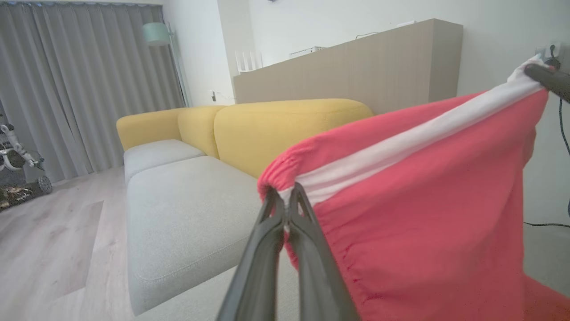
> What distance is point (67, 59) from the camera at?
About 2.56 m.
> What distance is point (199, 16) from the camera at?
About 2.03 m.
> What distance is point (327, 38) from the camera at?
About 1.26 m.
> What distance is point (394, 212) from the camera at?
About 0.12 m.
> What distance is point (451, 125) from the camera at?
About 0.12 m.
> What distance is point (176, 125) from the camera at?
About 2.60 m.
